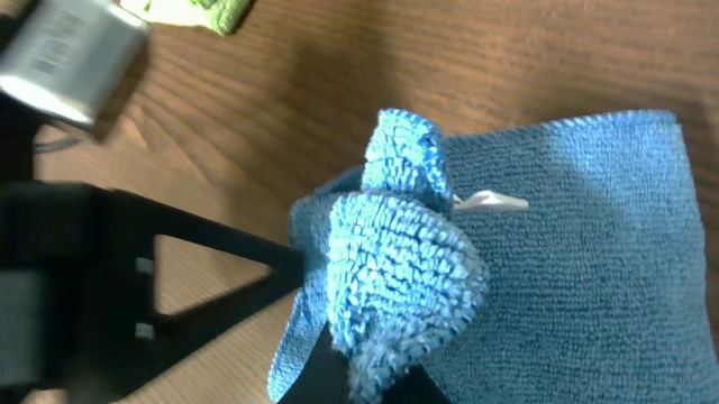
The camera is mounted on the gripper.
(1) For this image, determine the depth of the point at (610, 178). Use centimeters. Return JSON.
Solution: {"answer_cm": 12.9}
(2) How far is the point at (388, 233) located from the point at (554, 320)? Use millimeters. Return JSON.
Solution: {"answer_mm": 83}
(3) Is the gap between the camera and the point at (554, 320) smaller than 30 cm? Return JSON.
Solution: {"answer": true}
